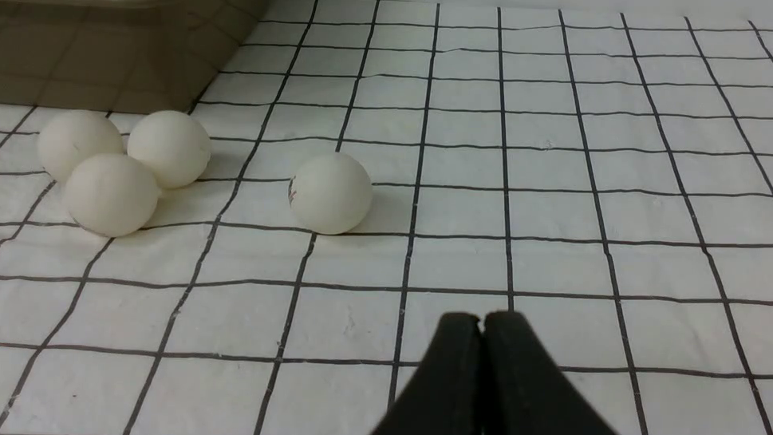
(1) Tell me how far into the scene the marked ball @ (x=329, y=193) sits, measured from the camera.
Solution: 13.3 in, roughly.
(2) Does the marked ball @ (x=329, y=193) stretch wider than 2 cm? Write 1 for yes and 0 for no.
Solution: 1
